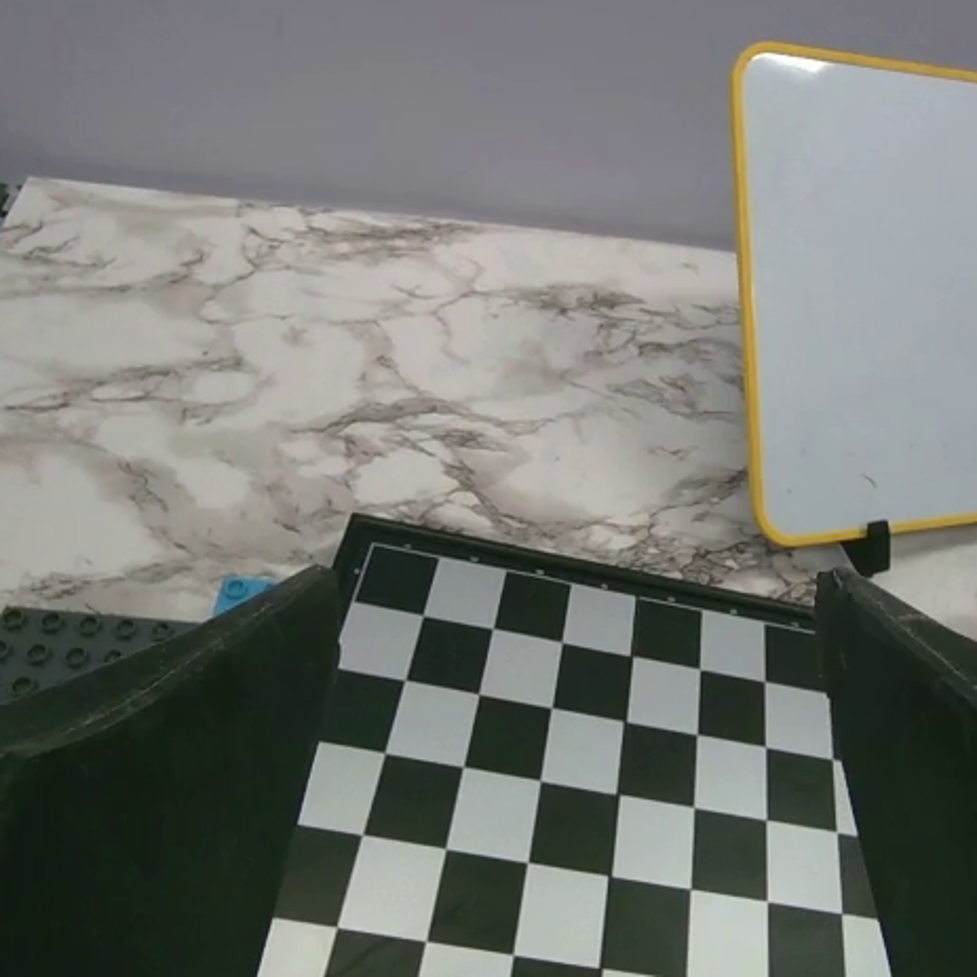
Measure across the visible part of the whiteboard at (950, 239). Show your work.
Real span ≈ 27.5 cm
Edge pixels: (944, 70), (960, 521)
Span in the image = sqrt((960 - 944)^2 + (521 - 70)^2) = 451 px
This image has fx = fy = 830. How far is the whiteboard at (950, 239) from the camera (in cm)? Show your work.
Depth = focal length * real span / span in the image = 830 * 27.5 / 451 = 50.6 cm
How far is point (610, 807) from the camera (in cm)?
37.6
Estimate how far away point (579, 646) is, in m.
0.42
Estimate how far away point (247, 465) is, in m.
0.47
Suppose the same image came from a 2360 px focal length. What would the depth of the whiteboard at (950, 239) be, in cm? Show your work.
Depth = focal length * real span / span in the image = 2360 * 27.5 / 451 = 143.9 cm
